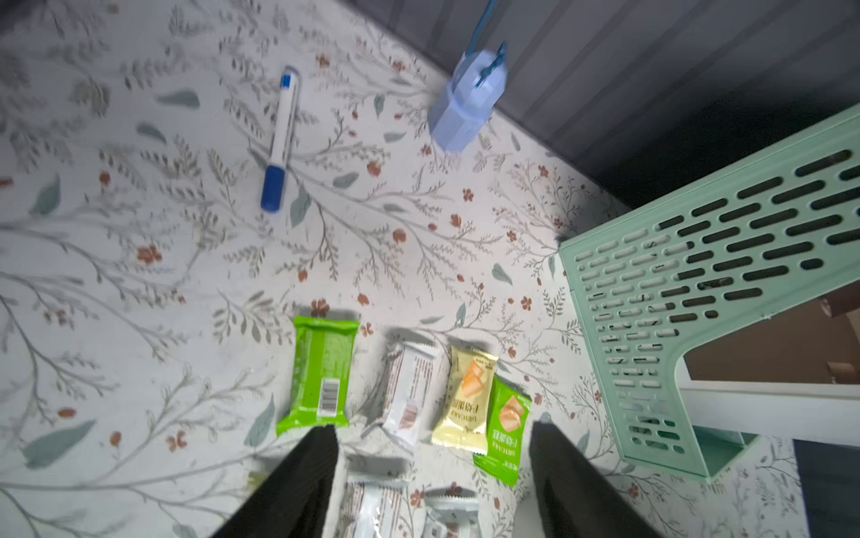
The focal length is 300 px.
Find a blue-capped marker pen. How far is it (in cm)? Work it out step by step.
Pixel: (281, 139)
Edges: (269, 212), (293, 68)
Span in the image = √((293 - 269)² + (212 - 68)²) = 146 px
Physical span ≈ 14.3 cm
Distance = focal length · physical span / span in the image = 300 · 14.3 / 146 = 29.4 cm
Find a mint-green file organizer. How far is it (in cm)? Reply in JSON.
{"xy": [697, 289], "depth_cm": 27.9}
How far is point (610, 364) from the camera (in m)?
0.364
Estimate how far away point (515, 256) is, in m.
0.379
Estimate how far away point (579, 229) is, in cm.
44.3
